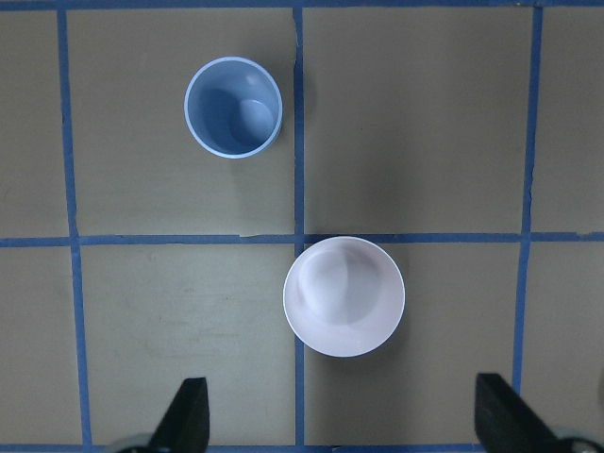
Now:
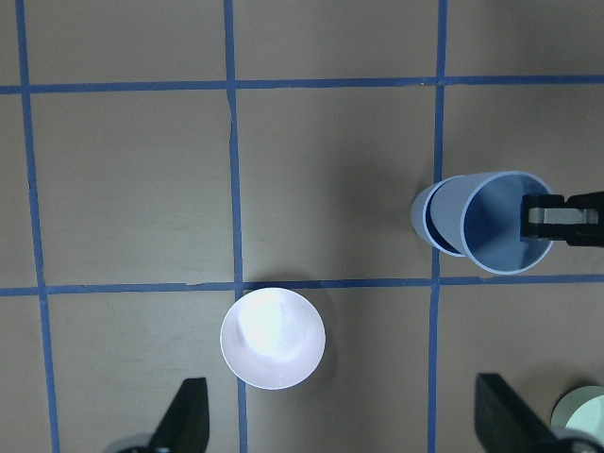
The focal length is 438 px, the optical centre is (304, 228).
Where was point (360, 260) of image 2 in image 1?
[439, 210]
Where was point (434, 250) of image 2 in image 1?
[525, 200]
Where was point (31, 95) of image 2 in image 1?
[68, 12]
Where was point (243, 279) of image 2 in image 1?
[305, 231]
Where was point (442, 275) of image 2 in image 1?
[533, 229]
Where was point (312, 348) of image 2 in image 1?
[386, 310]
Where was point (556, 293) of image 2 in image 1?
out of view
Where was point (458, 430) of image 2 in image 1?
[544, 409]
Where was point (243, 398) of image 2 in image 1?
[301, 370]
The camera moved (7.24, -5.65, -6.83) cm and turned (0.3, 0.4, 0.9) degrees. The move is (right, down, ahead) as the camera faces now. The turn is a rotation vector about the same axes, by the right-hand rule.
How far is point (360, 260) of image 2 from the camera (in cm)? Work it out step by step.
In image 1: (439, 210)
Lens distortion: small
Corrected for the turn = (439, 210) rotated by (-0.3, -0.4, -0.9) degrees = (435, 210)
Shift in x = 435 - 360 = 75 px
Pixels from centre = 435 - 304 = 131 px
Depth = (focal length × move right - pixels from centre × move ahead) / shift = (438 × 7.24 - 131 × (-6.83)) / 75 = (3171.12 - (-894.73)) / 75 = 4065.85 / 75 = 54.2 cm
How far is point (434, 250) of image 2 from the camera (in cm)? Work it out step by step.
In image 1: (525, 200)
Lens distortion: small
Corrected for the turn = (525, 200) rotated by (-0.3, -0.4, -0.9) degrees = (521, 199)
Shift in x = 521 - 434 = 87 px
Pixels from centre = 521 - 304 = 217 px
Depth = (focal length × move right - pixels from centre × move ahead) / shift = (438 × 7.24 - 217 × (-6.83)) / 87 = (3171.12 - (-1482.11)) / 87 = 4653.23 / 87 = 53.5 cm
